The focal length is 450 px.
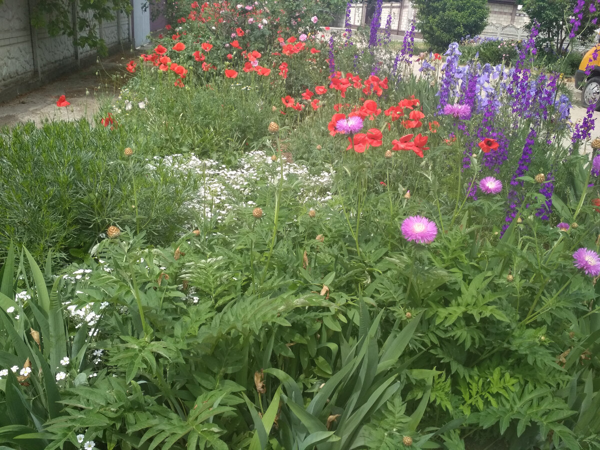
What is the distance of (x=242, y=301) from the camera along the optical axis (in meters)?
1.42

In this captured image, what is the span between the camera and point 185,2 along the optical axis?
10266 mm

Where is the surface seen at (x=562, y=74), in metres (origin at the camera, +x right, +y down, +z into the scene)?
(2.14, -1.23, 3.71)

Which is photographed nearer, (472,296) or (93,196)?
(472,296)

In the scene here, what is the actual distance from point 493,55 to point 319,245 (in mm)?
15775

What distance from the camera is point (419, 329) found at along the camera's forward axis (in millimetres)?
1604

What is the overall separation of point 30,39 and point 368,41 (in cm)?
538

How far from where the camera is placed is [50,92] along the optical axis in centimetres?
723

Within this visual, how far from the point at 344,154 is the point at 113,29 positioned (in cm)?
1150

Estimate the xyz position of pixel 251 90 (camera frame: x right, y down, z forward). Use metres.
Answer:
(-0.53, -1.47, 4.96)

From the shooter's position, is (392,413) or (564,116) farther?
(564,116)

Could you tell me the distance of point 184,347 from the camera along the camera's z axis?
129 cm

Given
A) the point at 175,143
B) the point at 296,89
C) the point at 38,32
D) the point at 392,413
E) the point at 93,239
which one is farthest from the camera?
the point at 38,32

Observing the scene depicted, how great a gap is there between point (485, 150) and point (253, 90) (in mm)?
3218

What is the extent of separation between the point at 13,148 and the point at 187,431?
2.14 metres

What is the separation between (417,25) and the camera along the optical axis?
2175 centimetres

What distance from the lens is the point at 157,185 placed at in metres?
2.77

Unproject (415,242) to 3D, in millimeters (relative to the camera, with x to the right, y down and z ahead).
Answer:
(350, 54, 1371)

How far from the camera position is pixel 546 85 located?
356cm

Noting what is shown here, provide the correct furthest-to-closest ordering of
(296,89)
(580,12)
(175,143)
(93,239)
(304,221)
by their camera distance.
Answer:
(296,89), (175,143), (580,12), (93,239), (304,221)

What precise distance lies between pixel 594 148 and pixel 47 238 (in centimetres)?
252

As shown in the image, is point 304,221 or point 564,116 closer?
point 304,221

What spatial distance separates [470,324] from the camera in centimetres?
161
